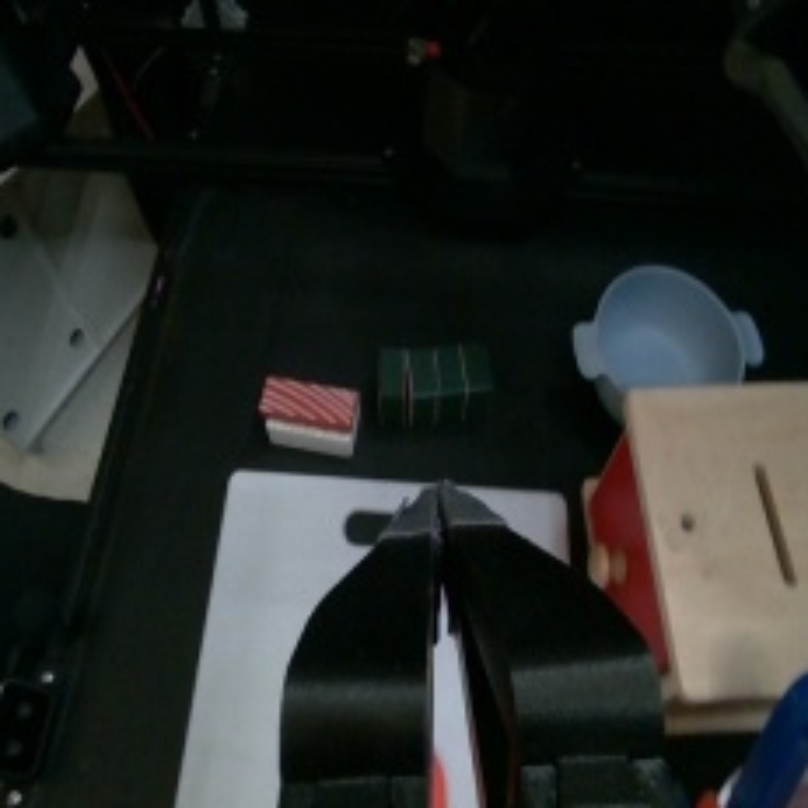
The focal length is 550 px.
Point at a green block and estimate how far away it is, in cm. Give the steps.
Pixel: (435, 379)
Edges: (377, 389), (493, 383)
Apparent span = √((493 - 377)² + (389 - 383)²) = 116 px
Physical span ≈ 9.3 cm
Distance from the camera = focal length × physical span / apparent span = 550 × 9.3 / 116 = 44.1 cm
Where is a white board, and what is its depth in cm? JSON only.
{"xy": [246, 687], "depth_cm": 38.1}
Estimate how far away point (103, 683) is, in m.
0.38
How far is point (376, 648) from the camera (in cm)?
7.7
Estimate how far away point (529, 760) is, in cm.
7.1
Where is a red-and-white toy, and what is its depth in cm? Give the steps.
Pixel: (306, 410)
Edges: (262, 408), (358, 425)
Apparent span = √((358 - 262)² + (425 - 408)²) = 97 px
Physical span ≈ 7.8 cm
Distance from the camera = focal length × physical span / apparent span = 550 × 7.8 / 97 = 44.2 cm
